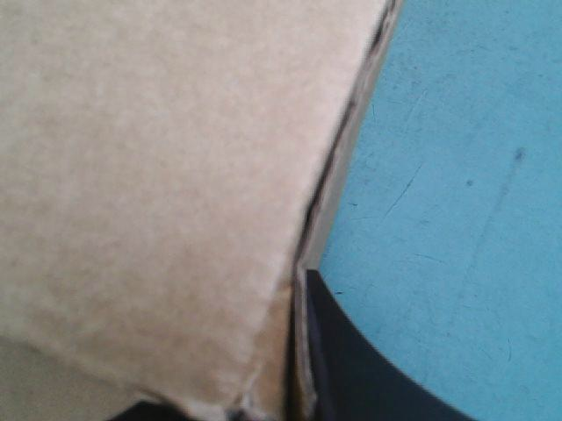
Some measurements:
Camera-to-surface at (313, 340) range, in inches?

approx. 3.3 inches

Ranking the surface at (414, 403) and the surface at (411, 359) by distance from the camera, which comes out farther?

the surface at (411, 359)

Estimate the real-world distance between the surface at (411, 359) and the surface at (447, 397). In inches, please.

approx. 1.1 inches

